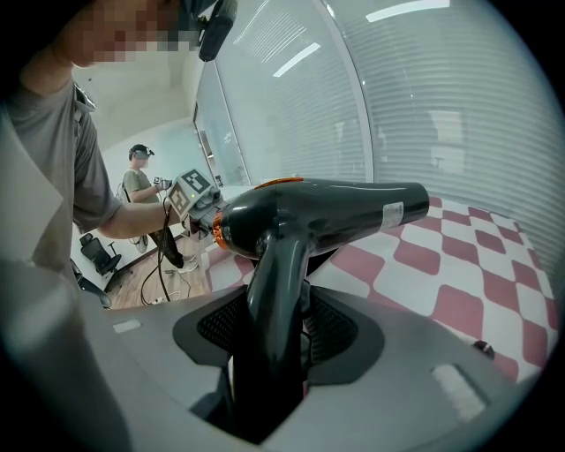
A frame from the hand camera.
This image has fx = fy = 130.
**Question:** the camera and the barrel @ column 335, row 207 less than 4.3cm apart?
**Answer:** no

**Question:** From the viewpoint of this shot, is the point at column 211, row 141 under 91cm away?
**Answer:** no

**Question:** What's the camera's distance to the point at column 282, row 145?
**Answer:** The camera is 72.8cm from the point at column 282, row 145.

